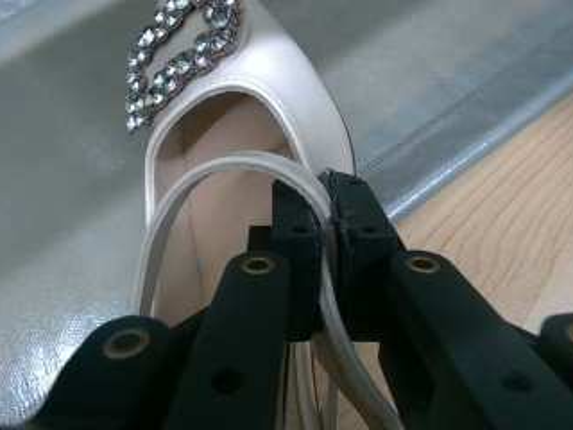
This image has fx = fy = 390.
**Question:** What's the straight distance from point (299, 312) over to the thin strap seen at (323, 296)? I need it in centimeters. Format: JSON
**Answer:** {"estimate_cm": 0.6}

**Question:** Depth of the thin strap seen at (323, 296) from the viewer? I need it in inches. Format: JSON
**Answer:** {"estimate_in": 3.5}

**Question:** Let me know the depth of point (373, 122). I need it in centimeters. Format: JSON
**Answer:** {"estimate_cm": 18.3}

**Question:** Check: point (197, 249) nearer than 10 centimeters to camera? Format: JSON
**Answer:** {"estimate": false}

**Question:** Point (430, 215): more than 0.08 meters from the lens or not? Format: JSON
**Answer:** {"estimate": true}

